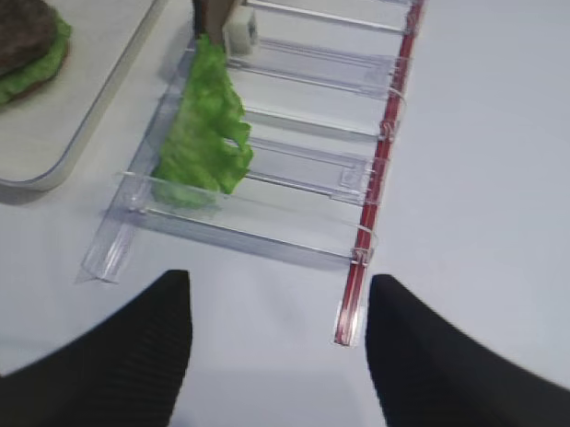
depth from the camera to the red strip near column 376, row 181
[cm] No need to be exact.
It's roughly 34 centimeters from the lens.
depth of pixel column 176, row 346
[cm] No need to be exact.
It's roughly 11 centimeters from the lens.
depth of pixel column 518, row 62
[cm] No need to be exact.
It's roughly 38 centimeters from the lens.
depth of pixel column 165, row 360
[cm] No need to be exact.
It's roughly 10 centimeters from the lens.
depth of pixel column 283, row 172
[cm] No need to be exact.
It's roughly 34 centimeters from the lens.
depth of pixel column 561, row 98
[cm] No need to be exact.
It's roughly 37 centimeters from the lens.
